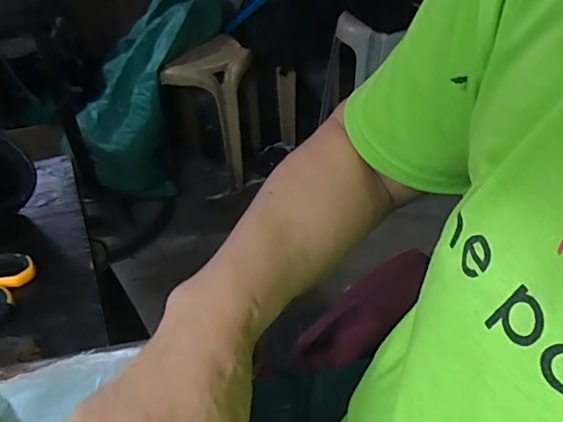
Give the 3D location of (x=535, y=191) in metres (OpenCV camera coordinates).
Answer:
(0.098, -0.007, 0.188)

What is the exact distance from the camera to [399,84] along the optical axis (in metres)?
0.286

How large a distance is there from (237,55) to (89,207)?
657 mm

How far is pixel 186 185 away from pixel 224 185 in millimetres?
137

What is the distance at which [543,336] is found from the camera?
17.3cm

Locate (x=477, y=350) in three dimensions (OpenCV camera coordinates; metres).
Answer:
(0.080, 0.057, 0.196)

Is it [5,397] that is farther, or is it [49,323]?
[49,323]

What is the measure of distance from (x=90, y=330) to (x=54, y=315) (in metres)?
0.037

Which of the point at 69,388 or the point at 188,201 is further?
the point at 188,201

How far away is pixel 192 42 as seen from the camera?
4.934 feet

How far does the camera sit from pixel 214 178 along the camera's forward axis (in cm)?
174.5

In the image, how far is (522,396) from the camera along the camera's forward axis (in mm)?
177

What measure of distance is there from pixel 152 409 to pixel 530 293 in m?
0.167

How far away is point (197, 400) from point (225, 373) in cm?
2.0

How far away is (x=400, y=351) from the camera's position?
304mm

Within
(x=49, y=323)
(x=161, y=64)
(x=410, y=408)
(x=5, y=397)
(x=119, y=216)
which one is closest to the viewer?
(x=410, y=408)

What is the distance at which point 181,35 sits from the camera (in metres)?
1.480

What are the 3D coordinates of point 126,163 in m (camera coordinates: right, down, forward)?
(-0.477, -0.145, 1.547)

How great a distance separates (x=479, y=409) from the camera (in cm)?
18.9

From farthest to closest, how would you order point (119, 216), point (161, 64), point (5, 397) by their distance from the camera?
point (119, 216) → point (161, 64) → point (5, 397)

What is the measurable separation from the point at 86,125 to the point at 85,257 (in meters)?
1.268

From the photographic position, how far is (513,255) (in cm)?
19.4

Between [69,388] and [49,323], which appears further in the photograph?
[49,323]
